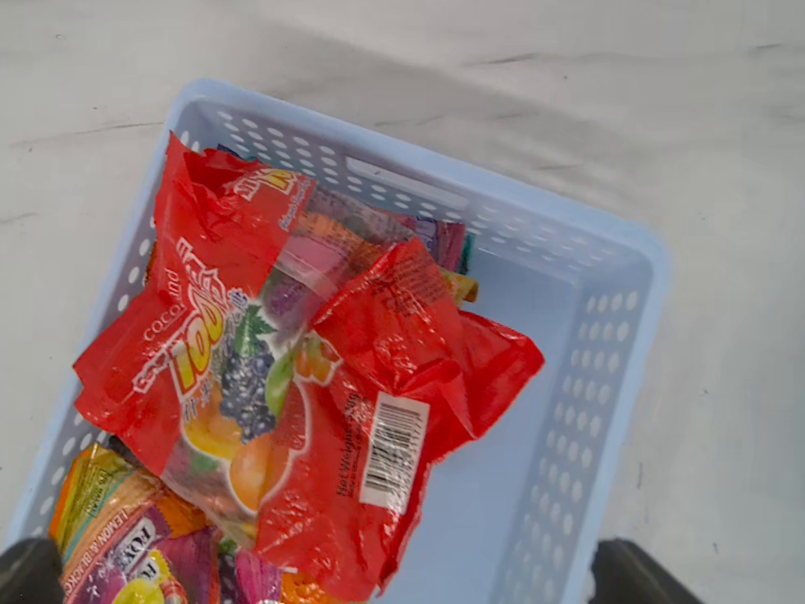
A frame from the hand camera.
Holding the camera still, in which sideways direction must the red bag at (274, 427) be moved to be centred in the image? Right
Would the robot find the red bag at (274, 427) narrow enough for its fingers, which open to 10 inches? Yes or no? Yes
